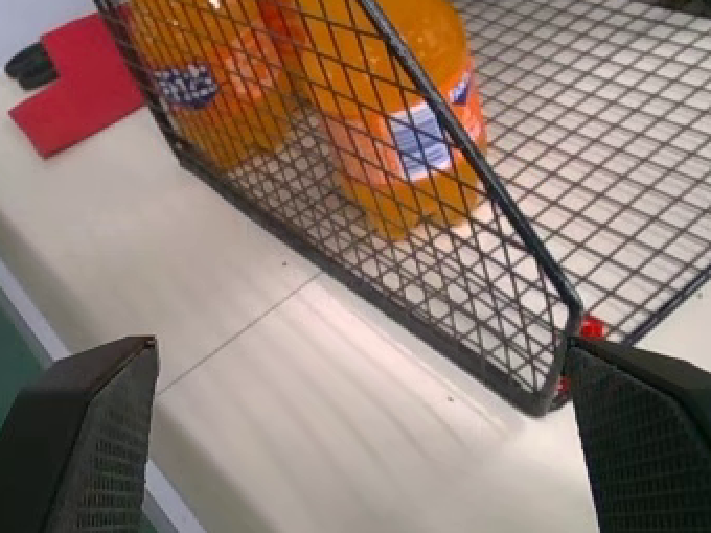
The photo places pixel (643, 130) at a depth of 0.351 metres.
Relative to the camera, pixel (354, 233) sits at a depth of 0.361 metres.
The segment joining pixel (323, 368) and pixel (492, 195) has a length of 0.128 metres.
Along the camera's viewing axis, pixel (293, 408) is 0.304 metres out.
